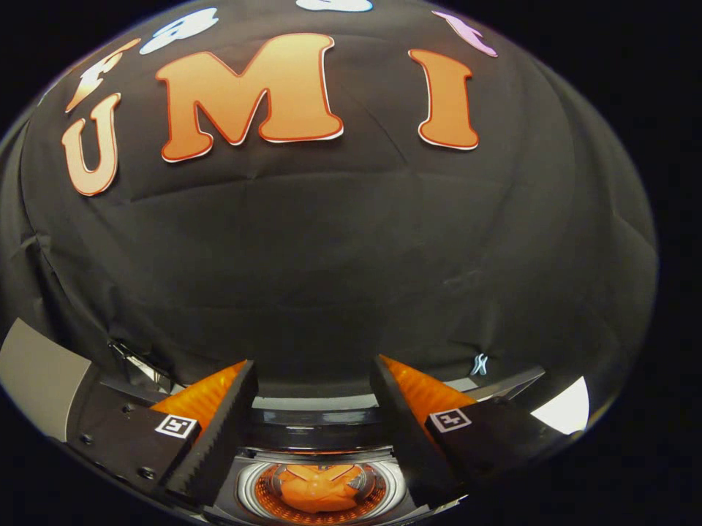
depth to the point at [423, 119]: 42.8 cm
more distant: the point at [313, 380] or the point at [423, 220]: The point at [313, 380]
the black cloth wall at pixel [313, 256] range from camera: 57.1 cm
